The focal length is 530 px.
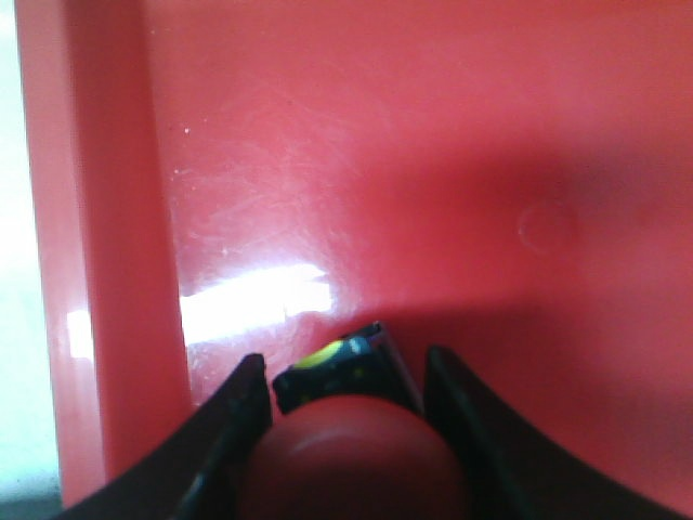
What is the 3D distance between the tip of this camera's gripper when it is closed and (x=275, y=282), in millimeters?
49

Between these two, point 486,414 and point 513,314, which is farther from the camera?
point 513,314

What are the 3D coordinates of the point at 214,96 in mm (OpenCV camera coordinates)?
(-40, -45, 158)

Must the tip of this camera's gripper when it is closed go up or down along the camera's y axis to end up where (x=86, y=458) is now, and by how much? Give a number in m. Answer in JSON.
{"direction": "down", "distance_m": 0.021}

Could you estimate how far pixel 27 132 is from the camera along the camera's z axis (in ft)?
0.445

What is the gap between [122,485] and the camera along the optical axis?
69 mm

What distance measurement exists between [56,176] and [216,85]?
0.051m

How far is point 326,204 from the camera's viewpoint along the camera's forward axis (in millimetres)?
155

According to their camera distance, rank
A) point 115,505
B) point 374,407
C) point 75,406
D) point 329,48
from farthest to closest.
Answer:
point 329,48 → point 75,406 → point 374,407 → point 115,505

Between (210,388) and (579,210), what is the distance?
0.117 meters

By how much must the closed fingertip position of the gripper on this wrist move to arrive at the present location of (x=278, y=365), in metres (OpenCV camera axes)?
(-0.021, 0.002, 0.037)

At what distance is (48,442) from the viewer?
0.161 meters

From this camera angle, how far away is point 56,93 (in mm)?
140

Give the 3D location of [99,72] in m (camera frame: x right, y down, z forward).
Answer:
(-0.071, -0.050, 0.151)

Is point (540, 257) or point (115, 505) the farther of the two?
point (540, 257)

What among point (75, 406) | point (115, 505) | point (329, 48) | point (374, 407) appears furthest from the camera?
point (329, 48)

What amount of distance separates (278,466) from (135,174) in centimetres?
10.9

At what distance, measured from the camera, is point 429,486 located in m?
0.079

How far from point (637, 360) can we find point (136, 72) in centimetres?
16.6

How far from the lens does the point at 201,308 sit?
156 mm

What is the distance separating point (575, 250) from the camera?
150 mm

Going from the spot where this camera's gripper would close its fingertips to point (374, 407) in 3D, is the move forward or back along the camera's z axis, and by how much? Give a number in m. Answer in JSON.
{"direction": "back", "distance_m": 0.032}

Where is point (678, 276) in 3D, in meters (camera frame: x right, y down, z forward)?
(0.091, 0.008, 0.149)

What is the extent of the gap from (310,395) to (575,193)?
0.093 m

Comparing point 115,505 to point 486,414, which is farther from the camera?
point 486,414

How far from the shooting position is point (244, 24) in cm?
15.8

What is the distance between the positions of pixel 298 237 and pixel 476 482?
0.091 metres
